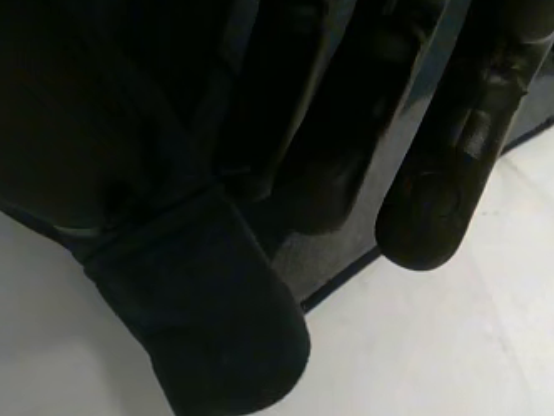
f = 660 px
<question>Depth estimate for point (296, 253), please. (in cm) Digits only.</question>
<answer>18.5</answer>
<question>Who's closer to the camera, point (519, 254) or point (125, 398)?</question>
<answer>point (125, 398)</answer>
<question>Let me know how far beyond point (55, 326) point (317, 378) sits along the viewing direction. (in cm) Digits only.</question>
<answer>3.7</answer>
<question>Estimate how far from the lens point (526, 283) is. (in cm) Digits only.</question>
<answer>24.9</answer>
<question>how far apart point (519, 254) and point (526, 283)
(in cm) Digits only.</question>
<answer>1.1</answer>
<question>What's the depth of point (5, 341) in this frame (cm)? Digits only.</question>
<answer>13.2</answer>
